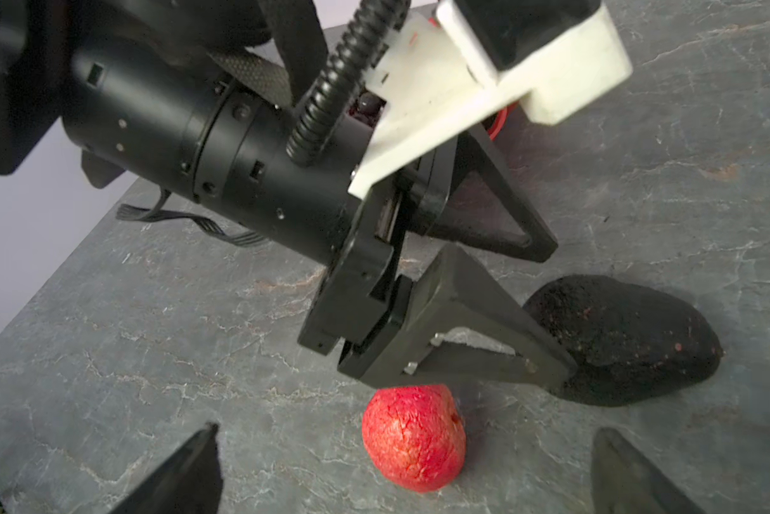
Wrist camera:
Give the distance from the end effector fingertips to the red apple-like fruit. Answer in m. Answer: Looks like 0.125 metres.
